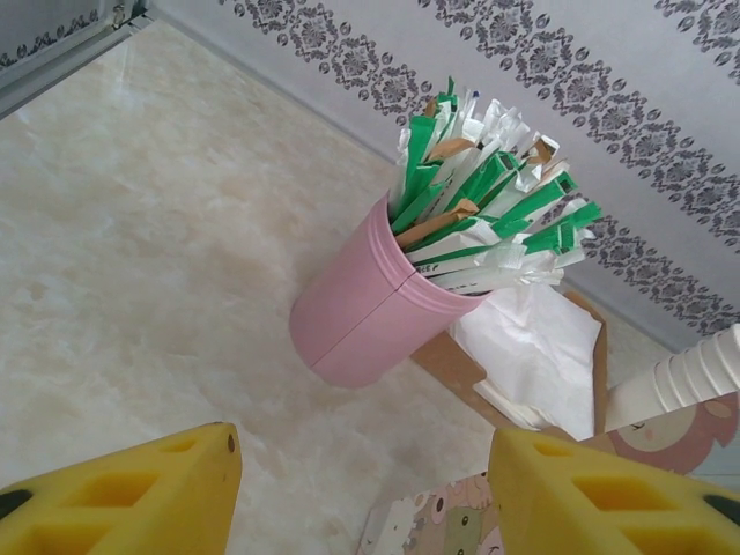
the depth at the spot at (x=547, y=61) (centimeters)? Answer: 52.1 cm.
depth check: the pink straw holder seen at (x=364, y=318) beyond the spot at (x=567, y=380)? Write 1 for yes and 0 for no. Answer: 0
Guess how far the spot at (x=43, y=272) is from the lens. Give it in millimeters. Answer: 318 mm.
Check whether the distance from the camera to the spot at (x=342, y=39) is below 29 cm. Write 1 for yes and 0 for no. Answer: 0
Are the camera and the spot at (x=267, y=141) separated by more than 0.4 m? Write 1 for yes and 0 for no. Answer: 1
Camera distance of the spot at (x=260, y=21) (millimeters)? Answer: 550 mm.
